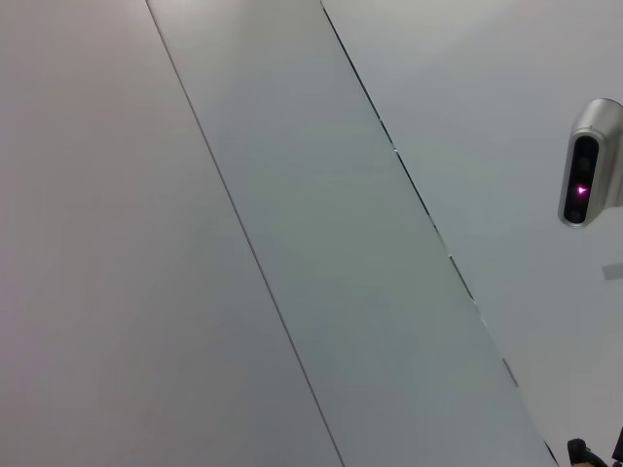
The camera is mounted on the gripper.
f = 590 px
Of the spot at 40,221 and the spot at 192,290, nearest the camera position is the spot at 40,221.
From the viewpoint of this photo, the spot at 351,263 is 0.755 m away.
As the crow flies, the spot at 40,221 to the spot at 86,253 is 0.044 m.
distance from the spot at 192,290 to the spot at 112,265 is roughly 0.081 m
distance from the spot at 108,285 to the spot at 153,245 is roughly 0.064 m
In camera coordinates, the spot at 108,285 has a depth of 0.508 m.
